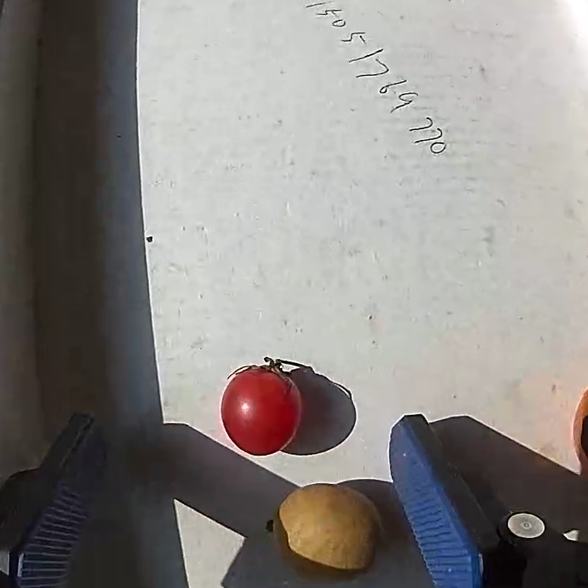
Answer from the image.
[request] How far does the camera sit from the small red cherry tomato @ <263, 402>? Use a full sentence.
[reply] In camera coordinates, the small red cherry tomato @ <263, 402> has a depth of 11.6cm.
[request] Quick one: is the small red cherry tomato @ <263, 402> under 3cm wide? (Y/N)
[reply] Y
